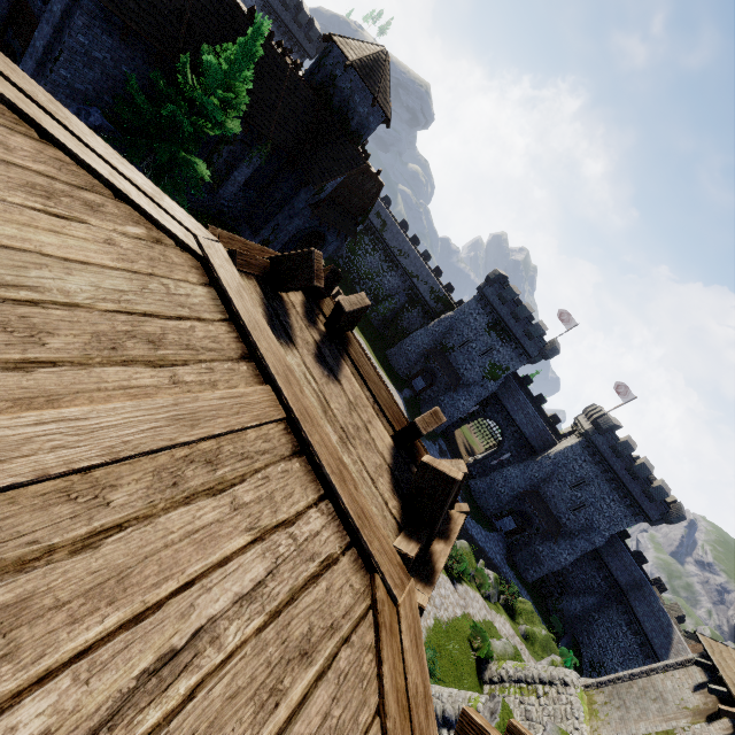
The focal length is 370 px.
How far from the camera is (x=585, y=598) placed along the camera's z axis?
4066cm

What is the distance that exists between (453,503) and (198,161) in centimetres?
1822

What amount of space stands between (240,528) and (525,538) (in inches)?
1925

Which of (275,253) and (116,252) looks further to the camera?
(275,253)

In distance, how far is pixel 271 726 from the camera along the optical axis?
1277mm

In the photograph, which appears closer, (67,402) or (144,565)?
(144,565)

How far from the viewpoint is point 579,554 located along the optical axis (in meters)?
40.0

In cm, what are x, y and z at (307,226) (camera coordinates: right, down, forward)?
(-419, -977, 2552)

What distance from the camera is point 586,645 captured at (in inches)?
1510

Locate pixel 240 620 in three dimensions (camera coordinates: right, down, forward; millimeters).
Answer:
(-483, 964, 1399)

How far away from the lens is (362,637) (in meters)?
1.80

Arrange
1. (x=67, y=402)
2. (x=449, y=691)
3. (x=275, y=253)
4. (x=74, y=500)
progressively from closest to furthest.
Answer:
(x=74, y=500) → (x=67, y=402) → (x=275, y=253) → (x=449, y=691)

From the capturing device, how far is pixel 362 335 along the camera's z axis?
44594 millimetres

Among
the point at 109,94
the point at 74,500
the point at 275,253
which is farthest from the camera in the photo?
the point at 109,94

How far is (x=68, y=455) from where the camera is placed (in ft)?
4.08

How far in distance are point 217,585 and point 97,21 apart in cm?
2055

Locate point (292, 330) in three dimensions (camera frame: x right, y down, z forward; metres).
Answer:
(-0.61, -0.30, 2.98)

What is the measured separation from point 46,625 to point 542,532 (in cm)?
4916

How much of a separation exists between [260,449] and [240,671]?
944mm

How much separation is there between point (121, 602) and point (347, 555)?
116cm

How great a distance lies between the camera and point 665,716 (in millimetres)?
14469

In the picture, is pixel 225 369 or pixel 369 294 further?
pixel 369 294

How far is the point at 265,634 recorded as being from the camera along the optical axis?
4.74ft
